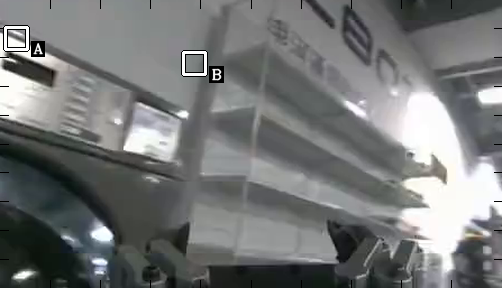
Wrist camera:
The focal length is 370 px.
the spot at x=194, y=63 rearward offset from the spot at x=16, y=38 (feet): 3.9
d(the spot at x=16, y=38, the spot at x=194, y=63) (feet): 4.0
